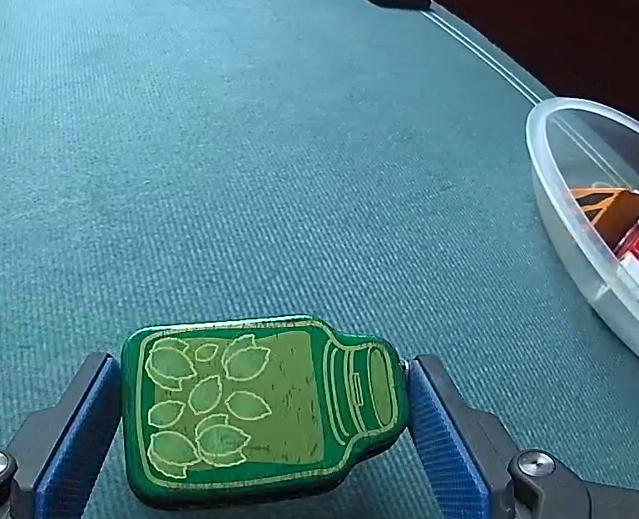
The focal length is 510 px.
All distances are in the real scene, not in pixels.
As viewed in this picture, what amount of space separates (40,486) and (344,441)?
6.3 cm

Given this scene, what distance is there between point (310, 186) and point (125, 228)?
0.083 meters

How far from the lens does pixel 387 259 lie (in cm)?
20.8

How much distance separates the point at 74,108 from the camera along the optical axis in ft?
0.715

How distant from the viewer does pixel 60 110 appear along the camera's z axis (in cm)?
21.5

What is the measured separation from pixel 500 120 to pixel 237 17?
0.638 ft

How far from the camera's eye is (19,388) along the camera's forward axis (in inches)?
5.17

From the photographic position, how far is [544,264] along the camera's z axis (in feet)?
0.773

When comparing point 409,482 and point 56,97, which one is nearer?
point 409,482

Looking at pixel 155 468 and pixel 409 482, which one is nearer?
pixel 155 468

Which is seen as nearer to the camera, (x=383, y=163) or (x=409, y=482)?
(x=409, y=482)

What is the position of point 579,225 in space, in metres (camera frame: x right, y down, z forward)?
(0.113, -0.013, 0.203)

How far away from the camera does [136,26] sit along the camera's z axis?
0.935 feet

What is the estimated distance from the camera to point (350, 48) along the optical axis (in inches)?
13.16

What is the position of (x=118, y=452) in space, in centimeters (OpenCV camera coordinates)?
(-5.5, 5.5, 13.0)

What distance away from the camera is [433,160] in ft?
0.873

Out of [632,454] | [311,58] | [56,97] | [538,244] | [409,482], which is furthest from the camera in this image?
[311,58]

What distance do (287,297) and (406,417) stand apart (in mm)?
78

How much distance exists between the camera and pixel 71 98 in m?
0.222

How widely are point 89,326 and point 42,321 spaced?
0.016 m

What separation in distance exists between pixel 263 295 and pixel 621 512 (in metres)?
0.135

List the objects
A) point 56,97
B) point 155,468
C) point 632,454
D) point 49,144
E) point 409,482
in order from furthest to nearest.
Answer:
point 56,97, point 49,144, point 632,454, point 409,482, point 155,468

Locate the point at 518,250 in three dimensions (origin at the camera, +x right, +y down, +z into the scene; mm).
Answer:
(97, -3, 236)
